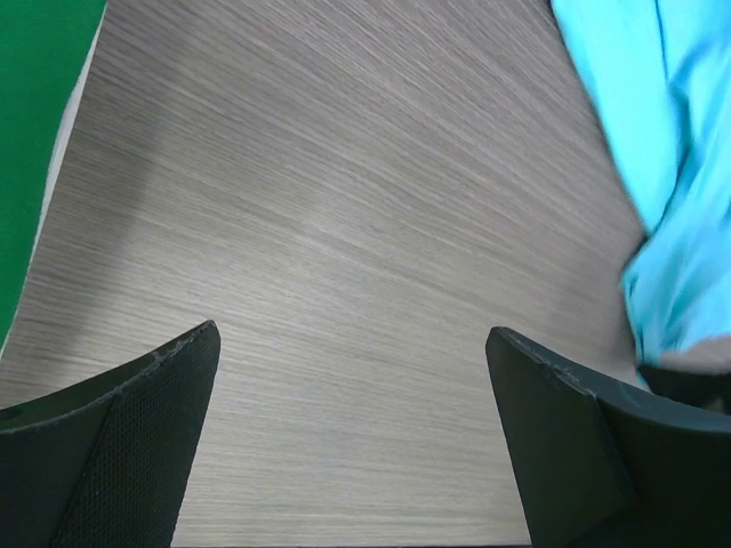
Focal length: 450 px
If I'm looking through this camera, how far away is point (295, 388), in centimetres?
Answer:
roughly 29.9 cm
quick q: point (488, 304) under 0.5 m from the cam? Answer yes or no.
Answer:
yes
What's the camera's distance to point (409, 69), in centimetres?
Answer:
roughly 26.7 cm
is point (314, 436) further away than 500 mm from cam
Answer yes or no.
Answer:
no
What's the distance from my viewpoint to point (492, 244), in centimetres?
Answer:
roughly 34.1 cm
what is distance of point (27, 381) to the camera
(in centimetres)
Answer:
roughly 22.4 cm
